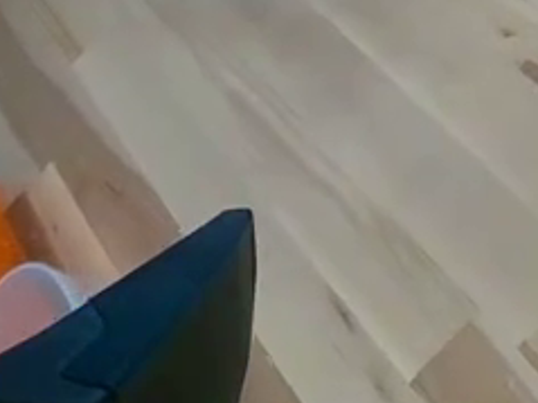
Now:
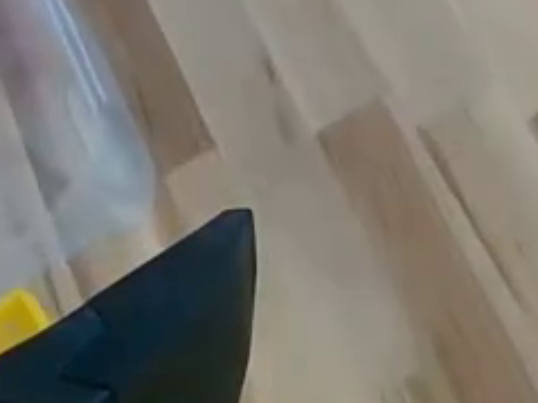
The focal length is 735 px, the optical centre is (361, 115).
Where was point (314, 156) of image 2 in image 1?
out of view
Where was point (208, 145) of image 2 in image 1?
out of view
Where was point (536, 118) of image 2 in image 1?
out of view
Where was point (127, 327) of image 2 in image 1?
on the gripper
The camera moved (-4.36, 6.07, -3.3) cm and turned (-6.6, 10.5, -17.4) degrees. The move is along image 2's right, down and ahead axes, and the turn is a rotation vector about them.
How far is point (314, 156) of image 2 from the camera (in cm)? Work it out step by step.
Match in image 1: out of view, so can't triangulate
Estimated depth ≈ 35.0 cm
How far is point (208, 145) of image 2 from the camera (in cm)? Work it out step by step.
Match in image 1: out of view, so can't triangulate
Estimated depth ≈ 35.9 cm
